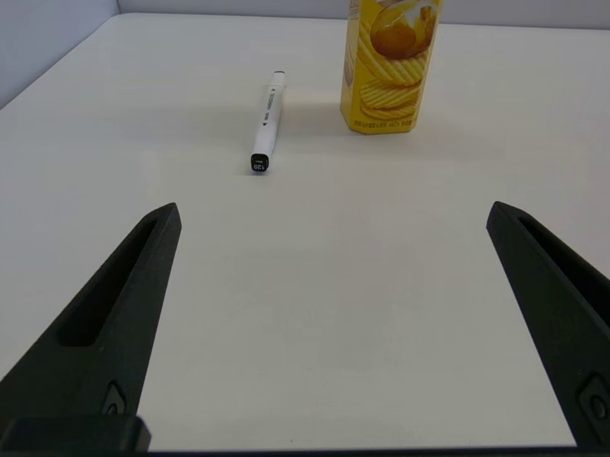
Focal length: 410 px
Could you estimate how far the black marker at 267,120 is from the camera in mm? 338 mm
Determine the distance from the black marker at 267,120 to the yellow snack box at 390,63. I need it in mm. 106 mm
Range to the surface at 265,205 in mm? 277 mm
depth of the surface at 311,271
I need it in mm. 234 mm
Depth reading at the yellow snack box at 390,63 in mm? 309 mm
